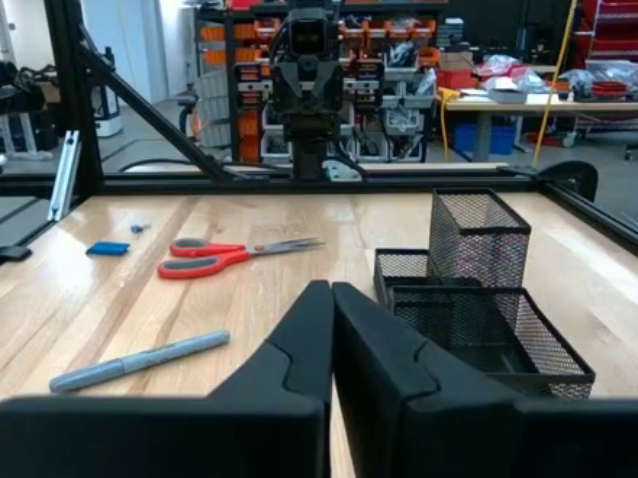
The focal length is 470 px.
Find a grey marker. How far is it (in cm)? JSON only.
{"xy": [113, 368], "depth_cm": 34.8}
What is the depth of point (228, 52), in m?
2.564
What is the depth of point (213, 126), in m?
2.838
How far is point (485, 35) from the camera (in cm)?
425.8
